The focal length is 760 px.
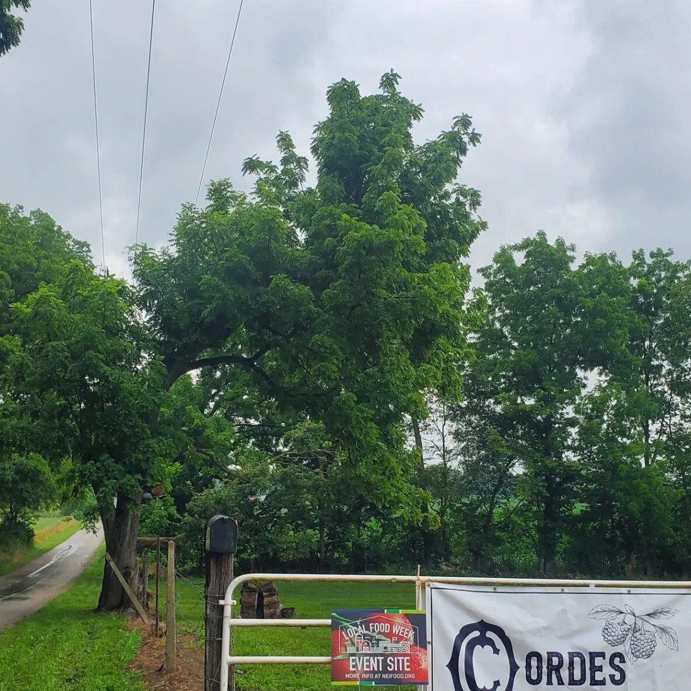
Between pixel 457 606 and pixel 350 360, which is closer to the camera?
pixel 457 606

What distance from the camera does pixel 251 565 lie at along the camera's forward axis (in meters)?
35.5

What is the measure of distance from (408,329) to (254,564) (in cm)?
2101

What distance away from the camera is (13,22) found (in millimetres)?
17119

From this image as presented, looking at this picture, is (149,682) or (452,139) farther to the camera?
(452,139)

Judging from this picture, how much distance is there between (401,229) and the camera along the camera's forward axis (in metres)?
17.5

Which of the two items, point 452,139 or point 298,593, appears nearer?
point 452,139

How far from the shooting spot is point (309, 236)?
19.3 meters

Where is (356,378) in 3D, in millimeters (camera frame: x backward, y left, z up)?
(-18874, -276, -822)

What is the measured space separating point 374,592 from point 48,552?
32.2 meters

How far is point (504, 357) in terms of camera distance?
3990cm

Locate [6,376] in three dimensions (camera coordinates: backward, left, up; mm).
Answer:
(-17727, 7791, -713)

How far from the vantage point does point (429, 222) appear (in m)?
22.8

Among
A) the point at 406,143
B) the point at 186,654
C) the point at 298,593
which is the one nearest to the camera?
the point at 186,654

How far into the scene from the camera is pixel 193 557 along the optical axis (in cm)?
3495

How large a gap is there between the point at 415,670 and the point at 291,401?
14.4 m

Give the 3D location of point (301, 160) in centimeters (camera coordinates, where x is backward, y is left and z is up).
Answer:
(-2380, 135, 571)

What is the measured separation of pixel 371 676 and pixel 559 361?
35.9 metres

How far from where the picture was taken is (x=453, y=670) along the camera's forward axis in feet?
17.8

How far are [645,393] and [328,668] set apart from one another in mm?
31201

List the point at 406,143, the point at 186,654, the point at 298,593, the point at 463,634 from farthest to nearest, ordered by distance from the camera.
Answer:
the point at 298,593 → the point at 406,143 → the point at 186,654 → the point at 463,634

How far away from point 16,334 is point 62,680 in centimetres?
2543

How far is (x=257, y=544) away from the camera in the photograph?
3421cm
